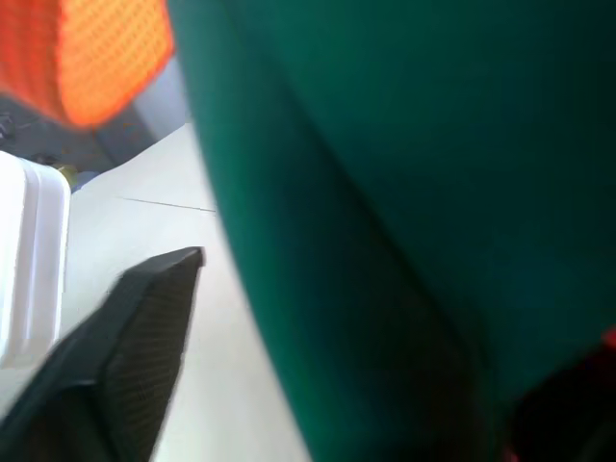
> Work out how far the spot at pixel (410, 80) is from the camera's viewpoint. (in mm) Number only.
66
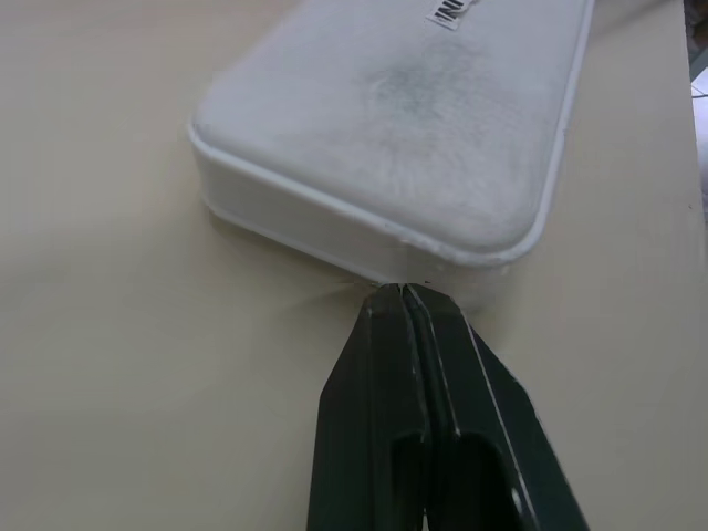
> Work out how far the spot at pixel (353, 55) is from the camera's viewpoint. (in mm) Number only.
112
